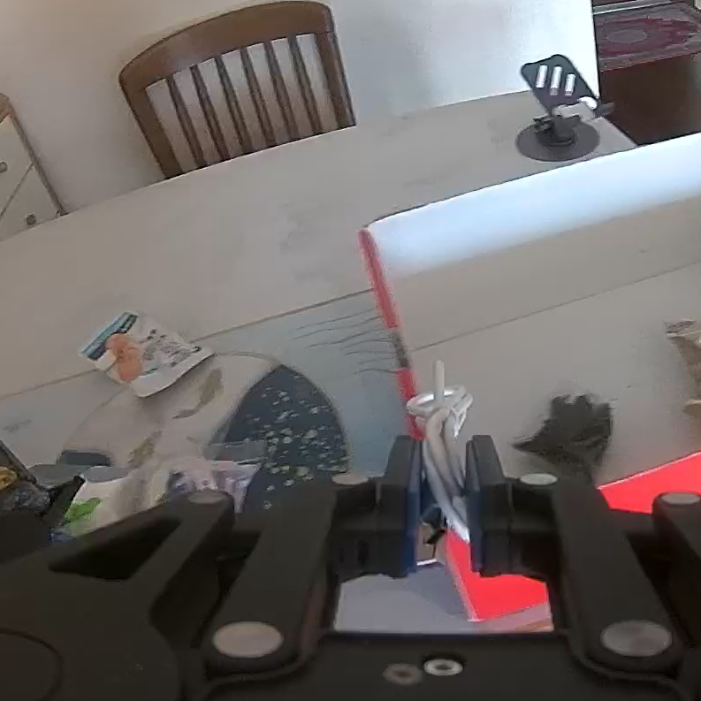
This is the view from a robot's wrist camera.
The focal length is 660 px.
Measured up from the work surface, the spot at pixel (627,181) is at 4 inches.
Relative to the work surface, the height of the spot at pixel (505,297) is 1 inch.
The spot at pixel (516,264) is 2 inches above the work surface.
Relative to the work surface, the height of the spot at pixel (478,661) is 10 inches.
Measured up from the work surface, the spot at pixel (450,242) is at 3 inches.
